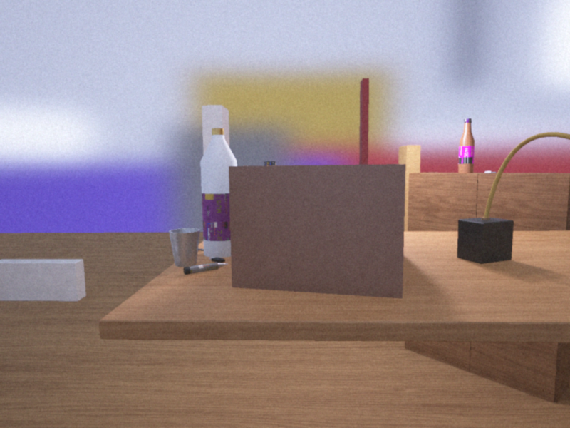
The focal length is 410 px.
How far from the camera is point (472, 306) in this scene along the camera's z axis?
2.074 feet

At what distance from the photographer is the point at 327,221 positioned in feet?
2.255

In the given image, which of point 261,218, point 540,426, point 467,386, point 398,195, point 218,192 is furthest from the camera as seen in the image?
point 467,386

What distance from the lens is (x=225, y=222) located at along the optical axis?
3.227 feet

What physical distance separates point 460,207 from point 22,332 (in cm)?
234.6

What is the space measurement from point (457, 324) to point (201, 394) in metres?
1.305

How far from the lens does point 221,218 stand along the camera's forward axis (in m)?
0.979

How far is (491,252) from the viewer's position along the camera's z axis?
901 millimetres

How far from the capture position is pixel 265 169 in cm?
70.3

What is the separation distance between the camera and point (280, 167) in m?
0.696

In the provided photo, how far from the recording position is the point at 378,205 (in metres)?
0.664

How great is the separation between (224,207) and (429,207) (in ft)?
3.790

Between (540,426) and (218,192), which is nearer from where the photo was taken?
(218,192)

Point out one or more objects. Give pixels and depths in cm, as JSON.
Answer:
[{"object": "bottle", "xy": [216, 195], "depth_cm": 97.2}, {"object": "marker", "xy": [202, 267], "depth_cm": 84.9}, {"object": "cup", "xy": [184, 246], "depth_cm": 88.9}]

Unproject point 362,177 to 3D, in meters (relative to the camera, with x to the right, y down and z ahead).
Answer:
(0.126, -0.059, 0.665)

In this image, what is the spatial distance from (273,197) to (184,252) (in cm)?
29.5

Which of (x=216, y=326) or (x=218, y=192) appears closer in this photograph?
(x=216, y=326)

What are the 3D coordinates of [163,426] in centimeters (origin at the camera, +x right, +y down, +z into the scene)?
(-42.1, 73.6, 141.0)
